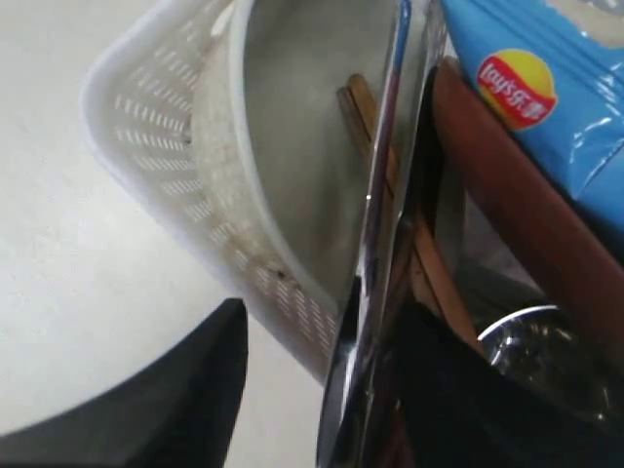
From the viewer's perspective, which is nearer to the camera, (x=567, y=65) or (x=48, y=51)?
(x=567, y=65)

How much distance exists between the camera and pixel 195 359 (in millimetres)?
85

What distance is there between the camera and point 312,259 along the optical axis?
0.223 metres

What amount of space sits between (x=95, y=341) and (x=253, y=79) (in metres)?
0.135

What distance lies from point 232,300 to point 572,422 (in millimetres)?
73

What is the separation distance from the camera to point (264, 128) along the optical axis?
0.215m

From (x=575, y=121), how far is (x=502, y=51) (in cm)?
2.4

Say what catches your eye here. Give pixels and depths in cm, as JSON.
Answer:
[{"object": "bowl", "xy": [293, 117], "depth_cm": 21.6}]

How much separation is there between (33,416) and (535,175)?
8.85 inches

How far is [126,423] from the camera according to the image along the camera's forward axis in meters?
0.063

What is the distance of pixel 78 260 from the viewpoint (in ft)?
0.691

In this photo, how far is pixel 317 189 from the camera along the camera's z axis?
0.722 ft

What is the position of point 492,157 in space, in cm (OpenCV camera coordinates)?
(4.6, -1.5, 12.1)

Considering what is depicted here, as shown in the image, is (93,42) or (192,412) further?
(93,42)

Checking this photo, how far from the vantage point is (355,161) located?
221 mm

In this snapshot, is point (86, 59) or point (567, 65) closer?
point (567, 65)

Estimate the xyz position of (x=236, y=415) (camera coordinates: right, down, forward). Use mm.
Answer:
(-17, 45, 108)

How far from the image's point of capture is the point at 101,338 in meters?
0.215
